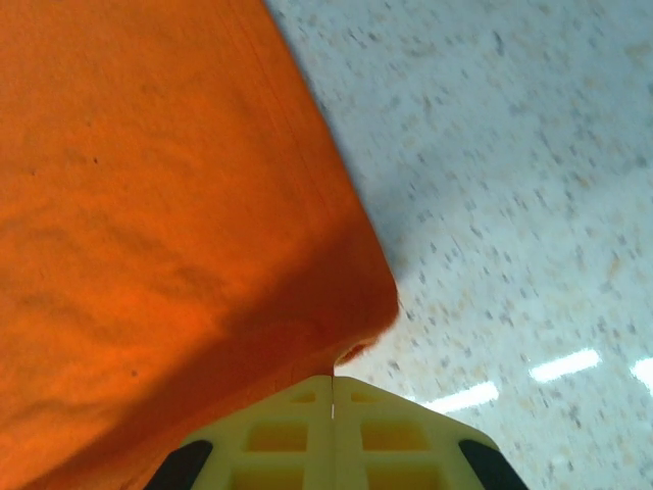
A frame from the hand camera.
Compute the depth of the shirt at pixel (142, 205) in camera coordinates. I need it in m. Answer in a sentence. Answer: The shirt at pixel (142, 205) sits 0.188m from the camera.
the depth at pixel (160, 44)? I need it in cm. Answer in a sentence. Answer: In camera coordinates, pixel (160, 44) has a depth of 17.6cm.
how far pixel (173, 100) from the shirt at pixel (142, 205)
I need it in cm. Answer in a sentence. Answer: The segment joining pixel (173, 100) and the shirt at pixel (142, 205) has a length of 5.1cm.
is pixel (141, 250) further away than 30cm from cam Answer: No
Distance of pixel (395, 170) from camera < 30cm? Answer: Yes
